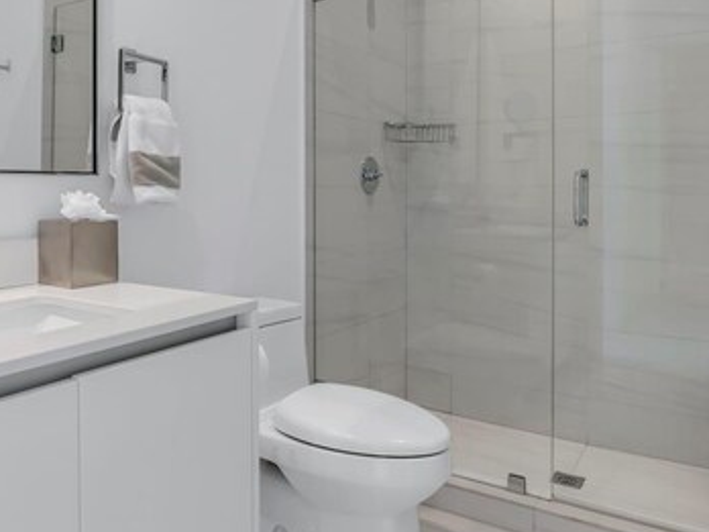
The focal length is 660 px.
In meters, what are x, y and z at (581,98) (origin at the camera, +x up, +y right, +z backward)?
(0.55, 0.73, -2.21)

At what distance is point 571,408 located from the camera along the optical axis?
91.6 inches

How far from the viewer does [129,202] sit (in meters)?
1.54

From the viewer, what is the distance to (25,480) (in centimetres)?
77

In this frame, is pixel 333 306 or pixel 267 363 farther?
pixel 333 306

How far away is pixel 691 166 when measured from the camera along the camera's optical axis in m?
2.14

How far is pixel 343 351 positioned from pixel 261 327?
0.82 m

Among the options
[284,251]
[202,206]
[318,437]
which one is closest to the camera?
[318,437]

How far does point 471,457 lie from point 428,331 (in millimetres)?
478

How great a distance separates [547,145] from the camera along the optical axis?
2.27m

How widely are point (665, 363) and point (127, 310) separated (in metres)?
1.82

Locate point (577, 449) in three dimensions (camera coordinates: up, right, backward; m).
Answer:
(-0.58, 0.70, -2.26)

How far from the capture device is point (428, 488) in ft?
5.04

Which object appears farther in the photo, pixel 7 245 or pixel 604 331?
pixel 604 331

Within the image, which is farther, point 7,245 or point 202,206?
point 202,206

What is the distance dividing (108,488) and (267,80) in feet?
5.02

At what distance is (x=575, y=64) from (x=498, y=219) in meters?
0.57

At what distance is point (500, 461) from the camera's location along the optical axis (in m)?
2.24

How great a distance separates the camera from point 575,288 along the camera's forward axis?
2.31 metres

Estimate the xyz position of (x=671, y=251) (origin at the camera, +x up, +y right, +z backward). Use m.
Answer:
(0.05, 0.99, -2.21)

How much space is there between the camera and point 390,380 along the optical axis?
2.55 m

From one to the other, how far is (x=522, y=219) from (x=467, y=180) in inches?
9.1

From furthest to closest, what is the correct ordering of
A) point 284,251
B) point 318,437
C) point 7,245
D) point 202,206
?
1. point 284,251
2. point 202,206
3. point 318,437
4. point 7,245
